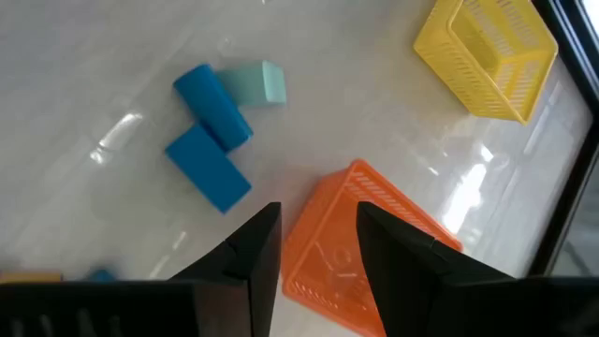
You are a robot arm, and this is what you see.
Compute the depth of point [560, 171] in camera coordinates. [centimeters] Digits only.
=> 45.6
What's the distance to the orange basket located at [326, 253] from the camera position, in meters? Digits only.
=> 0.281
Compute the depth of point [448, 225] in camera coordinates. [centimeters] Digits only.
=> 35.5
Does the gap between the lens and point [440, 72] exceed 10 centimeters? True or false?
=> True.
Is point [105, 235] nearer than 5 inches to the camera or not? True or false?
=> False.
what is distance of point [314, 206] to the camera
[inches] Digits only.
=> 9.8
